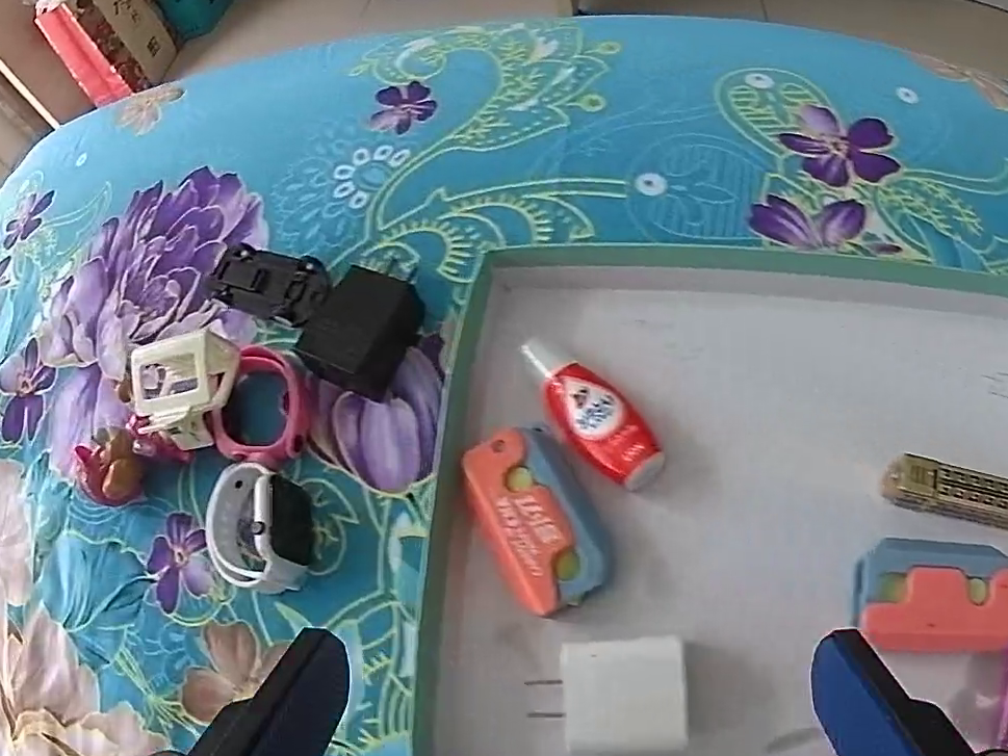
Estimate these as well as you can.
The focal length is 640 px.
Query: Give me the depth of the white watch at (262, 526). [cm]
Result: Approximately 23.4 cm.
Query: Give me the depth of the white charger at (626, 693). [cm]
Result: Approximately 20.6 cm.
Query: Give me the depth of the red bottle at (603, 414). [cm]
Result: Approximately 24.3 cm.
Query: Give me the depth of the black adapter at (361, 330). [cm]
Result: Approximately 26.4 cm.
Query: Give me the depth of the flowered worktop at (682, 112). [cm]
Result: Approximately 30.4 cm.
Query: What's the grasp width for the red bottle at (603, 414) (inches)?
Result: 1.1 in
